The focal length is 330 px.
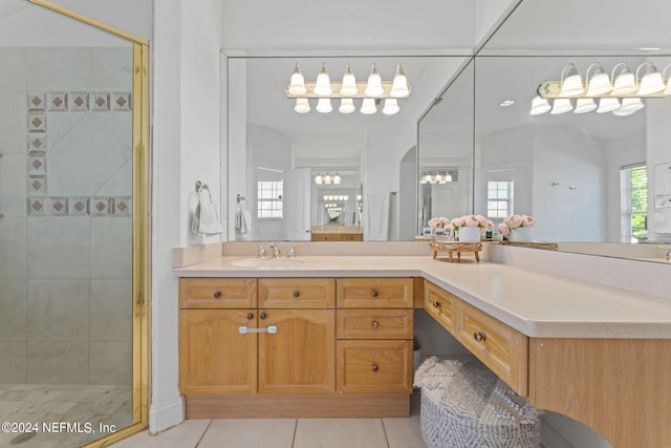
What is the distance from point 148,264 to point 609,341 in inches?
73.9

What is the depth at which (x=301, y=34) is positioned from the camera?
7.51 feet

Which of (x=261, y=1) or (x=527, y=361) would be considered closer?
(x=527, y=361)

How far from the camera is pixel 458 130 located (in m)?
2.30

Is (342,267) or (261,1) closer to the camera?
(342,267)

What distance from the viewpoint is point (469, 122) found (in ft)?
7.40

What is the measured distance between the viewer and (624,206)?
115cm

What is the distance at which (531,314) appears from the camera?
843 millimetres

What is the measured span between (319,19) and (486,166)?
1536mm

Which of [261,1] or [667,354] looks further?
[261,1]

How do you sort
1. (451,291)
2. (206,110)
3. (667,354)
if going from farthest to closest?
1. (206,110)
2. (451,291)
3. (667,354)

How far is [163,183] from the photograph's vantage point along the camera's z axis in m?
1.70

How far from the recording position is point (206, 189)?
201 cm

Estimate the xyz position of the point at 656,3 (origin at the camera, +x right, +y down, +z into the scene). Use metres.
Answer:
(0.99, -0.68, 1.00)

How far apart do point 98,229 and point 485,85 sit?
8.44 ft

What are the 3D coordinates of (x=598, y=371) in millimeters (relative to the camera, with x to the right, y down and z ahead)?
(630, 355, 780)

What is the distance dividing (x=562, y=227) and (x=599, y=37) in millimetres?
765

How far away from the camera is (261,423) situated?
5.70ft

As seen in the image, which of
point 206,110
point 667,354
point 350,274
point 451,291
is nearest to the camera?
point 667,354

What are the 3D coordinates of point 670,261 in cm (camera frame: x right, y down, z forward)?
(106, 12, 103)

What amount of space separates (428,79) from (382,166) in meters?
0.71

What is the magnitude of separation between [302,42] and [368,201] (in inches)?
47.8

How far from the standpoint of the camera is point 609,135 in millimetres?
1207
